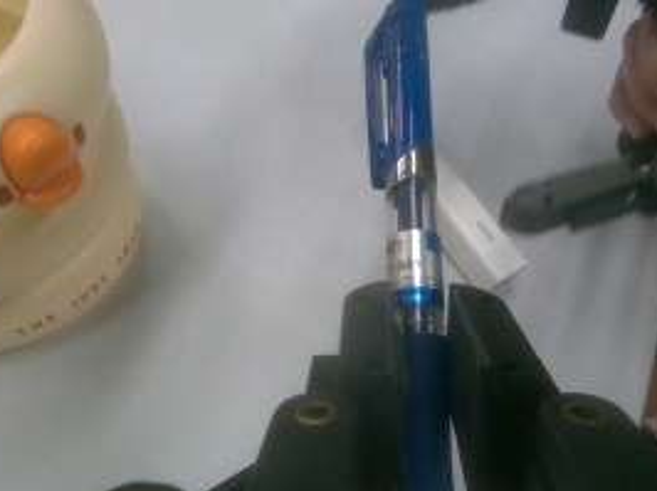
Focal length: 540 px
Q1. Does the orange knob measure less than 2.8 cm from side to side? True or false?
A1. true

